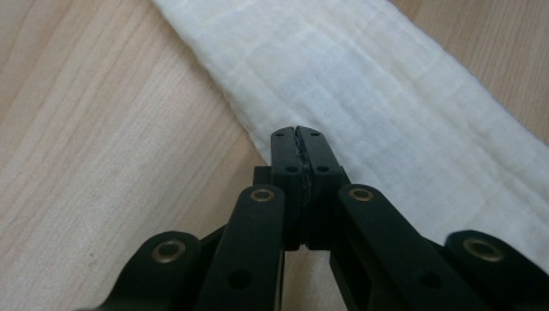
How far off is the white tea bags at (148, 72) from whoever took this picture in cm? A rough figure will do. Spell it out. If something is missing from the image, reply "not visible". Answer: not visible
How far back from the lens is pixel (43, 92) in cm? A rough figure will do. Spell it out. Answer: Eleven centimetres
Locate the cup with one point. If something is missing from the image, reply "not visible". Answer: not visible
Could you estimate how far pixel (275, 275) is from the camera in cm? A rough figure will do. Spell it out. Answer: Five centimetres
